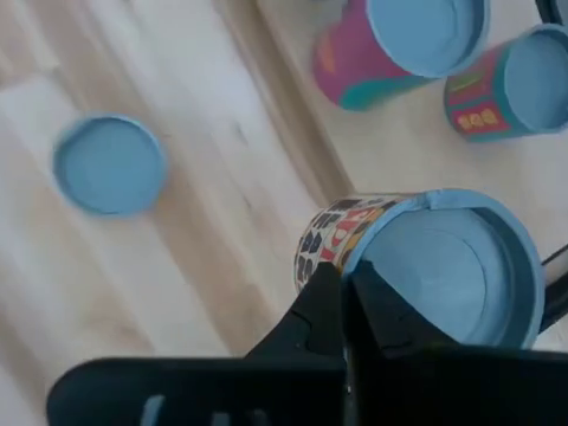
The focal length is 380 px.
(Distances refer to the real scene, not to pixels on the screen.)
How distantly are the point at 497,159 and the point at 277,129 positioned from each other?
0.17m

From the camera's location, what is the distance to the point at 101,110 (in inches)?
10.56

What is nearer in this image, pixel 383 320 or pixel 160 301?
pixel 383 320

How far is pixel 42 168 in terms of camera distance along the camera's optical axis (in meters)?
0.26

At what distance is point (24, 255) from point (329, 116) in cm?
22.7

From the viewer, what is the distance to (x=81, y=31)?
26.2cm

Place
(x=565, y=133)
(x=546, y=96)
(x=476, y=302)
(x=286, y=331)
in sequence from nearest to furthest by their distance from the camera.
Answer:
(x=286, y=331) → (x=476, y=302) → (x=546, y=96) → (x=565, y=133)

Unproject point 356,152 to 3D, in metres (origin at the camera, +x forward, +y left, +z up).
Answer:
(0.266, -0.051, 0.042)

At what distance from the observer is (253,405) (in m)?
0.04

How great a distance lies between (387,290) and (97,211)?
0.24m

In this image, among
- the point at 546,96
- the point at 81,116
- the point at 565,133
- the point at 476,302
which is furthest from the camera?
the point at 565,133

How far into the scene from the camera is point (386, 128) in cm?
27.1

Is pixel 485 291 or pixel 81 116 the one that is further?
pixel 81 116

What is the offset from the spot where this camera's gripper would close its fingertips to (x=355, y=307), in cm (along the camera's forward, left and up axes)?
(-2.6, -0.2, -0.1)

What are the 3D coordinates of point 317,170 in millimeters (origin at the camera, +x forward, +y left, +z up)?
(307, -27, 33)

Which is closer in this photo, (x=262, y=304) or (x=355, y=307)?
(x=355, y=307)

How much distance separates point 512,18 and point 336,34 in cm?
16.9

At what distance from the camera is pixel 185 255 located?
0.29m

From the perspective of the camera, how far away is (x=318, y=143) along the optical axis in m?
0.31

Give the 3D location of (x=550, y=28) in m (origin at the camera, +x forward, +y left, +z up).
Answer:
(0.226, -0.161, 0.111)

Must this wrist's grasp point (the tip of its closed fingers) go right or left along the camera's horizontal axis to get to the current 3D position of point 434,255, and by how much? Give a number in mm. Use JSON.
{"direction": "right", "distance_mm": 35}

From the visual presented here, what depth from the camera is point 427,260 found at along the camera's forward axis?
0.12 m

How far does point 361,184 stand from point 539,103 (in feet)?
0.40

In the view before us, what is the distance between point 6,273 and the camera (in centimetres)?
26.1

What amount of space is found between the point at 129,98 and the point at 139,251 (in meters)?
0.11

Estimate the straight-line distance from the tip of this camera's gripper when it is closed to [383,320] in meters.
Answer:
0.04

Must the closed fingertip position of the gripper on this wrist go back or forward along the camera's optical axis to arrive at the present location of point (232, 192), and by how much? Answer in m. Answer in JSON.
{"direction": "forward", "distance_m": 0.184}
